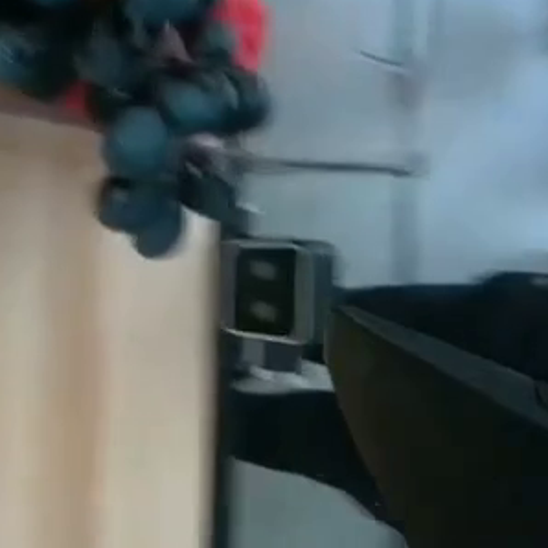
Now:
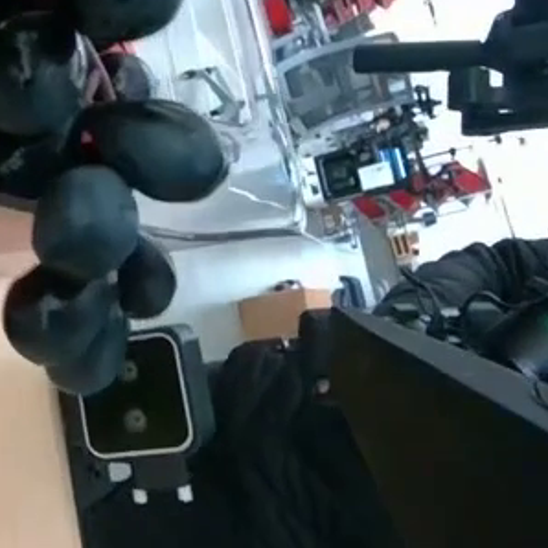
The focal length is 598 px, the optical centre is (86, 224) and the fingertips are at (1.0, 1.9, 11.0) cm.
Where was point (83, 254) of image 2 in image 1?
[128, 164]
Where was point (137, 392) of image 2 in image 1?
[266, 289]
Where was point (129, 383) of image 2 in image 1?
[264, 281]
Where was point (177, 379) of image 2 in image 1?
[293, 285]
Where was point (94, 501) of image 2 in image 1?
[230, 368]
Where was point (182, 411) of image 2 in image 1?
[294, 312]
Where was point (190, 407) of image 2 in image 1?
[305, 311]
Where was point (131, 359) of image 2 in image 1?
[268, 262]
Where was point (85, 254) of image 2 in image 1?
[129, 164]
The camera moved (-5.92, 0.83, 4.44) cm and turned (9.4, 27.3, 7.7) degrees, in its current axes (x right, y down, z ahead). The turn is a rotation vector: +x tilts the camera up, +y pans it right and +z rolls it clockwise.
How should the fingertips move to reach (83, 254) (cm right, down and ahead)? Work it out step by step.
Same point in image 1: (128, 164)
Lens distortion: small
Without the rotation = (128, 164) rotated by (-9.4, -27.3, -7.7) degrees = (-173, 278)
Parallax in x = -173 - 83 = -256 px
Pixels from centre = -173 - 86 = -259 px
Depth = (focal length * move right - pixels from centre * move ahead) / parallax = (598 * (-5.92) - (-259) * 4.44) / (-256) = (-3540.16 - (-1149.96)) / (-256) = -2390.2 / (-256) = 9.3 cm
Right of the camera = (x - centre x) * depth / focal length = (83 - 86) * 9.3 / 598 = 0.0 cm
Down from the camera = (y - centre y) * depth / focal length = (254 - 224) * 9.3 / 598 = 0.5 cm
From the fingertips = (right, down, depth) - fingertips = (0.0, 0.5, 9.3) - (1.0, 1.9, 11.0) = (-1.0, -1.4, -1.7) cm
Between the fingers? no
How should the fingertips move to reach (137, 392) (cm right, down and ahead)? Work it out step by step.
Same point in image 1: (266, 289)
Lens distortion: small
Without the rotation = (266, 289) rotated by (-9.4, -27.3, -7.7) degrees = (-10, 383)
Parallax in x = -10 - 137 = -147 px
Pixels from centre = -10 - 86 = -96 px
Depth = (focal length * move right - pixels from centre * move ahead) / parallax = (598 * (-5.92) - (-96) * 4.44) / (-147) = (-3540.16 - (-426.24)) / (-147) = -3113.92 / (-147) = 21.2 cm
Right of the camera = (x - centre x) * depth / focal length = (137 - 86) * 21.2 / 598 = 1.8 cm
Down from the camera = (y - centre y) * depth / focal length = (392 - 224) * 21.2 / 598 = 6.0 cm
From the fingertips = (right, down, depth) - fingertips = (1.8, 6.0, 21.2) - (1.0, 1.9, 11.0) = (0.8, 4.1, 10.2) cm
Between the fingers? no
